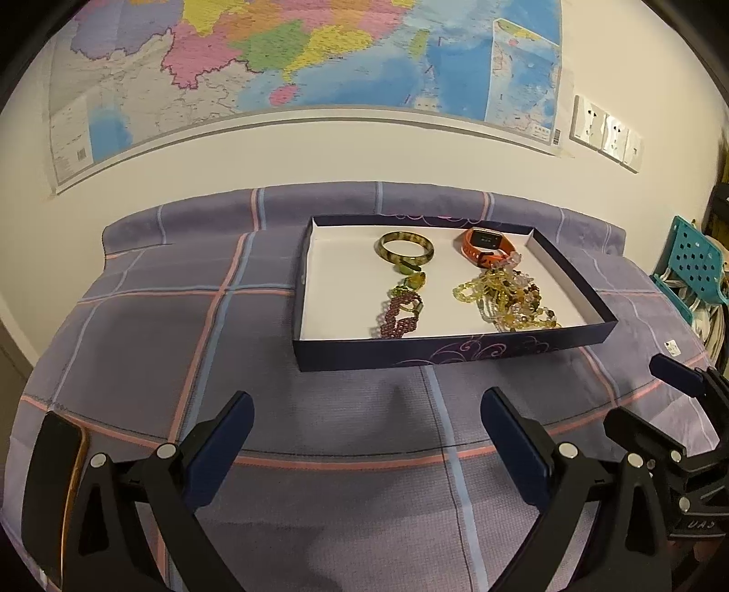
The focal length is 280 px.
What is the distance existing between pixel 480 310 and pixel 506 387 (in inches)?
3.23

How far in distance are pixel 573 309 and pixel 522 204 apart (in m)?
0.225

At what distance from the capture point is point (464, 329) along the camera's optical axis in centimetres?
22.2

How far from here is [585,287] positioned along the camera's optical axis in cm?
24.2

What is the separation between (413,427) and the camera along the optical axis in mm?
161

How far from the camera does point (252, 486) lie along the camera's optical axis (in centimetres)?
12.5

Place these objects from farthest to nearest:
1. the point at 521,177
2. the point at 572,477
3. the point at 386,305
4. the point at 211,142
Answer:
the point at 521,177, the point at 211,142, the point at 386,305, the point at 572,477

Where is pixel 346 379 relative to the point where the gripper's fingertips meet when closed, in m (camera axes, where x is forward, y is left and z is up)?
(0.054, 0.012, -0.009)

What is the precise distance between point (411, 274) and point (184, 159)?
1.209 ft

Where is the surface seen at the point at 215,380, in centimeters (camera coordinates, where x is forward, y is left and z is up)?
(17.4, 10.7, -4.7)

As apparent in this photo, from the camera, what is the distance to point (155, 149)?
0.277m

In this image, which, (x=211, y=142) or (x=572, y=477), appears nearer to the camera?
(x=572, y=477)

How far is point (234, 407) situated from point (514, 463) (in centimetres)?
10.3

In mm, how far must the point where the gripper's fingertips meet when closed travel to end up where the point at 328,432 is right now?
49

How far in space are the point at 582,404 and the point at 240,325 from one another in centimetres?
28.8

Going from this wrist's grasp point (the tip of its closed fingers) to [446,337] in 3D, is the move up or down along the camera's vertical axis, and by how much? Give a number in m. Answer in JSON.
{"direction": "up", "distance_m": 0.020}

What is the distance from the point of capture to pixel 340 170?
0.355 m

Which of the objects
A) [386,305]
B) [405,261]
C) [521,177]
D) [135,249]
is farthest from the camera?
[521,177]

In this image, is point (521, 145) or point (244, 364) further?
point (521, 145)

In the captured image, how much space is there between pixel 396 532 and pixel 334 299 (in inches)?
7.34

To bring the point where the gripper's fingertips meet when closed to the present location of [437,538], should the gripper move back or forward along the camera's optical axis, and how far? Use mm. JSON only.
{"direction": "back", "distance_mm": 21}

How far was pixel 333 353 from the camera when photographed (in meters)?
0.175

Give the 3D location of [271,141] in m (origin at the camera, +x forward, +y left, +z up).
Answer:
(0.313, 0.129, 0.237)

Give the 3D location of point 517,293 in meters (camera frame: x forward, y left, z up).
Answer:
(0.243, -0.148, 0.021)

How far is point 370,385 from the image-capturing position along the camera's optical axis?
18.3cm

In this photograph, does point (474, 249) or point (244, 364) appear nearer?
point (244, 364)

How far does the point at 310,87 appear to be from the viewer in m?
0.267
